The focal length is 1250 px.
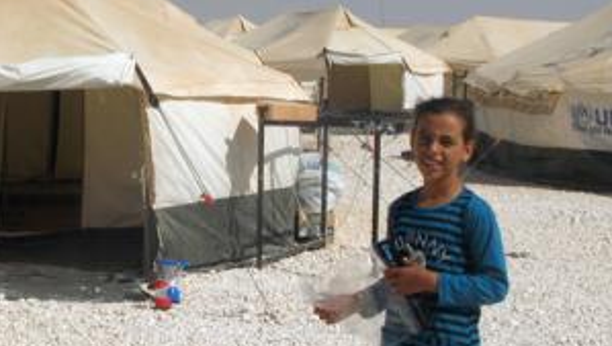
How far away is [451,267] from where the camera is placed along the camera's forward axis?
3.98m

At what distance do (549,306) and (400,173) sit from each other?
9.94 metres

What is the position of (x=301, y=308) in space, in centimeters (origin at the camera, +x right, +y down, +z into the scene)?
(-3, 101, 929)

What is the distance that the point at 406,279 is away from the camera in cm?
389

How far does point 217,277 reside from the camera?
1037 centimetres

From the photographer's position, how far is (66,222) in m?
13.0

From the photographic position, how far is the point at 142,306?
9.15m

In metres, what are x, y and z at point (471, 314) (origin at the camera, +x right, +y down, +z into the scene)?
(0.52, 0.45, 4.00)

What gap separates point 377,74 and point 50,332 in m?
20.9

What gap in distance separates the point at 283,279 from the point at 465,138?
6489mm

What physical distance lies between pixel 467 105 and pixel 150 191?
6283mm

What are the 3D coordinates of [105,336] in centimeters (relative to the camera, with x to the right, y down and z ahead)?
(-133, 109, 816)

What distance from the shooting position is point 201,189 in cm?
1056

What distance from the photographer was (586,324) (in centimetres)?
906

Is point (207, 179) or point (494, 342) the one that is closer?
point (494, 342)

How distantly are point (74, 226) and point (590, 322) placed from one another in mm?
5712

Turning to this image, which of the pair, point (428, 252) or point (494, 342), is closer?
point (428, 252)

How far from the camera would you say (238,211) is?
11.1 m

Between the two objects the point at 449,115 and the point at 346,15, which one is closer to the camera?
the point at 449,115

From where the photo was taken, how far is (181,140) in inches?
406

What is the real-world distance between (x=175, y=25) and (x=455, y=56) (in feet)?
75.4

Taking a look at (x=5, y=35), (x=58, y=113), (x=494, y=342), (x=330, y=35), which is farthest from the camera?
(x=330, y=35)

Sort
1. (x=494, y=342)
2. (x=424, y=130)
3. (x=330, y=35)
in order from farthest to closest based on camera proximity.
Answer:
1. (x=330, y=35)
2. (x=494, y=342)
3. (x=424, y=130)
